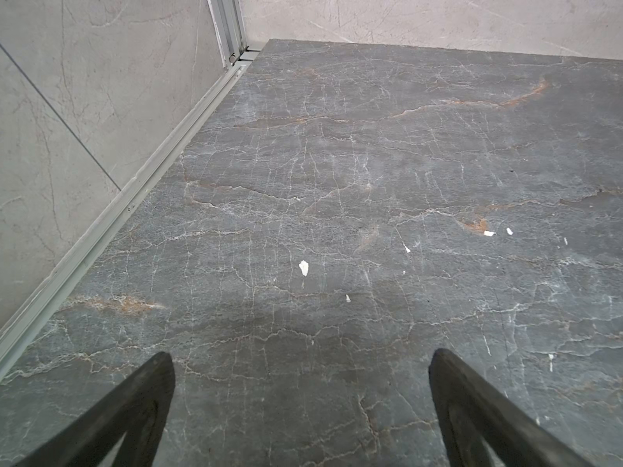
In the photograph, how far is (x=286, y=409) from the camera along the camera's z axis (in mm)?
134

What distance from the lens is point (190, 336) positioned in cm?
15.5

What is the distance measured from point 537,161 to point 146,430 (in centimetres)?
29.3

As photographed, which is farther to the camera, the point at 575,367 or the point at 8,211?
the point at 8,211

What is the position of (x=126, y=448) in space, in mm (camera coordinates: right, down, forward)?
(-50, 54, 71)

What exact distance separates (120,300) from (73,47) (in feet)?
0.706

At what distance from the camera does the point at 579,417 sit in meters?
0.130

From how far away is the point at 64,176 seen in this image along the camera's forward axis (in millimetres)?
229

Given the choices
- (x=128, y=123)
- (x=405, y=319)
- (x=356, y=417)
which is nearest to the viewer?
(x=356, y=417)

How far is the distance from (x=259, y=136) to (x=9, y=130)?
7.50 inches

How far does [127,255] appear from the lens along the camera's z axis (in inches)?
7.31

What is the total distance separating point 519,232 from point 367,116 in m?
0.159

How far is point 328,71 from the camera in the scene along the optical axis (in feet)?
1.024

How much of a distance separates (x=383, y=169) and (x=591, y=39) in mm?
330

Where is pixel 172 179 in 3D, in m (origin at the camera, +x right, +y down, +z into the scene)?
(-0.123, -0.045, 0.226)

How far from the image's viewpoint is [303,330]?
154mm

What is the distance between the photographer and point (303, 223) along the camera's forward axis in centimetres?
19.4

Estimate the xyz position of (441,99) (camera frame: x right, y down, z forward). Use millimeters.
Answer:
(135, -131, 271)

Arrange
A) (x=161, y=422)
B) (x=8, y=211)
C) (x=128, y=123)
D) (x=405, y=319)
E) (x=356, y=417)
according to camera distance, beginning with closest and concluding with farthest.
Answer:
(x=161, y=422)
(x=356, y=417)
(x=405, y=319)
(x=8, y=211)
(x=128, y=123)

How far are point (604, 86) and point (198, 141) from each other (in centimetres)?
41.4

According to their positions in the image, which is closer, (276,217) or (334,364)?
(334,364)

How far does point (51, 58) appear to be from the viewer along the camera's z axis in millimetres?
201

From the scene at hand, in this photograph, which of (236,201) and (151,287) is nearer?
(151,287)
